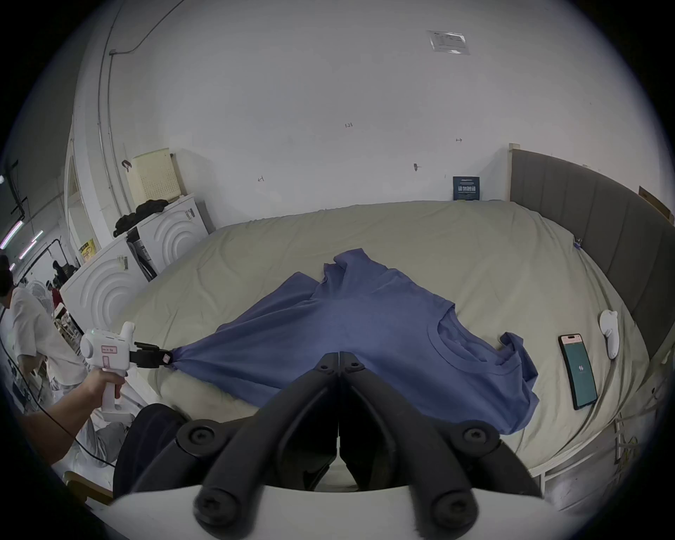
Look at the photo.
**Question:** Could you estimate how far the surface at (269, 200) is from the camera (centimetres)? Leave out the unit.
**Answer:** 127.5

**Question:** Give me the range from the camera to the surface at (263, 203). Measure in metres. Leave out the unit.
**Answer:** 1.296

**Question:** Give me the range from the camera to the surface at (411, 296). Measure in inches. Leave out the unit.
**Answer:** 16.3

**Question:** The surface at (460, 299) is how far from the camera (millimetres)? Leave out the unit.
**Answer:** 382

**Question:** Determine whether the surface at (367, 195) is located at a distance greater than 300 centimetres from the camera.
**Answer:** no

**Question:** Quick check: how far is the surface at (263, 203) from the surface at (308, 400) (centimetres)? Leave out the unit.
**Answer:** 143.2

